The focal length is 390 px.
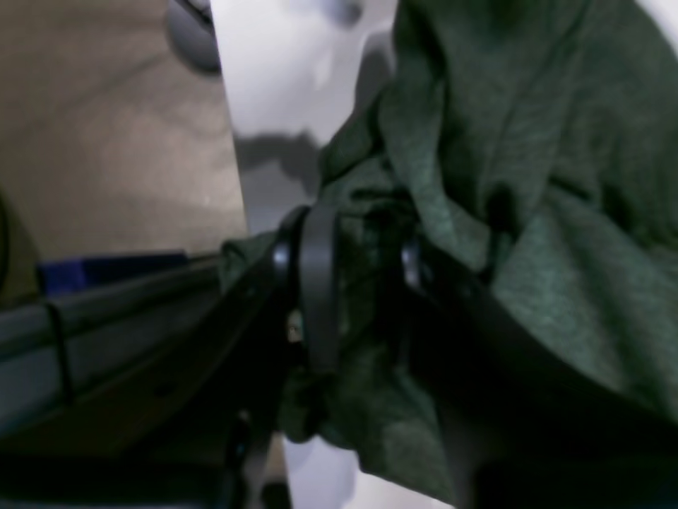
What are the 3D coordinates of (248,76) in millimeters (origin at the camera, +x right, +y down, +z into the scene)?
(-38, -76, 169)

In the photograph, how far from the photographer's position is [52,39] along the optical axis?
98.0 cm

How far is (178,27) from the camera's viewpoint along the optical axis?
0.848 metres

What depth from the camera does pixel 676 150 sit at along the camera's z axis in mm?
114

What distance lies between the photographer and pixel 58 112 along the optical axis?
3.316ft

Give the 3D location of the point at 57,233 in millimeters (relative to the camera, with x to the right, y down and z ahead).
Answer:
(-716, -53, 1069)

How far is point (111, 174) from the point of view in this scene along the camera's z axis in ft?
3.269

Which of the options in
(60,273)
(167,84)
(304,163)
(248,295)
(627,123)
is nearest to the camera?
(248,295)

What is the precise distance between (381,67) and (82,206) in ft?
3.601

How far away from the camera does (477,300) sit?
7.8 cm

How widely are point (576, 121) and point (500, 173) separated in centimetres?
3.4

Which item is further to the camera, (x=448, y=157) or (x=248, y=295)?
(x=448, y=157)

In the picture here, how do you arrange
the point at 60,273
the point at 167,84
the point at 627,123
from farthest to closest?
1. the point at 167,84
2. the point at 60,273
3. the point at 627,123

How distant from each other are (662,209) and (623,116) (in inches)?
1.33

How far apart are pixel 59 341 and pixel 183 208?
814 millimetres

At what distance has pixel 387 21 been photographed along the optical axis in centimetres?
15.0

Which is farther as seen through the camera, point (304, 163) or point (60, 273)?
point (60, 273)

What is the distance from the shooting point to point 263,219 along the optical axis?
0.572 feet

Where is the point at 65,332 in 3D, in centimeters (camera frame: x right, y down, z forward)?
(-12.7, 3.6, 19.4)

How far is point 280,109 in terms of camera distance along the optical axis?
0.167 metres

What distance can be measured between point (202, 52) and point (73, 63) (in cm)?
36.0

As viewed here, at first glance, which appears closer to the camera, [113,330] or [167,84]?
[113,330]

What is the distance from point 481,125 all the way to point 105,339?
20.7cm
